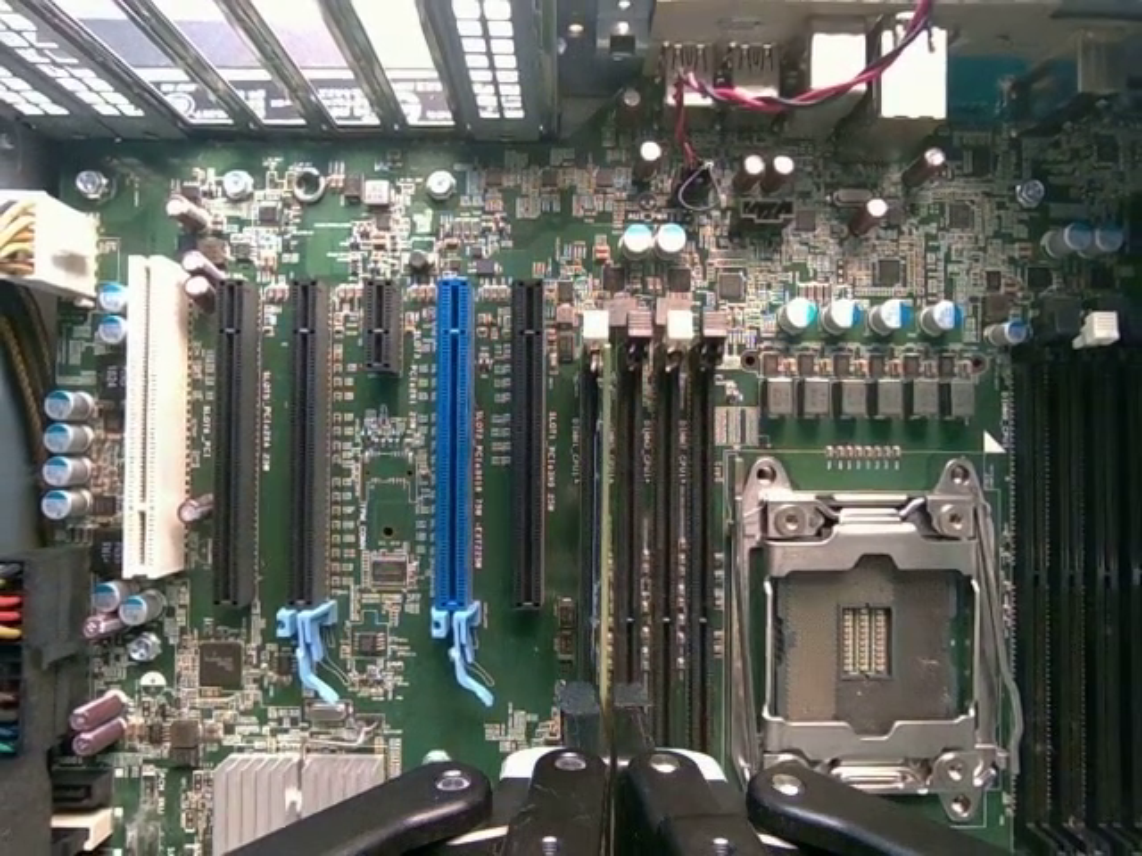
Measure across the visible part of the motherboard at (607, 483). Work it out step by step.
Real size ≈ 28.3 cm
Opposite edges: (50, 489), (1035, 480)
Size in the image = √((1035 - 50)² + (489 - 480)²) = 985 px
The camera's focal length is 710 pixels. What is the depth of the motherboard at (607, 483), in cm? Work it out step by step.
Distance = focal length · real size / size in the image = 710 · 28.3 / 985 = 20.4 cm
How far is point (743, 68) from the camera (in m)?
0.19
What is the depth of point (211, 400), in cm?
20.2
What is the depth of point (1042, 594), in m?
0.20
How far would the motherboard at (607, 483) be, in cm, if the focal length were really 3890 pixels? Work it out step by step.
Distance = focal length · real size / size in the image = 3890 · 28.3 / 985 = 111.8 cm
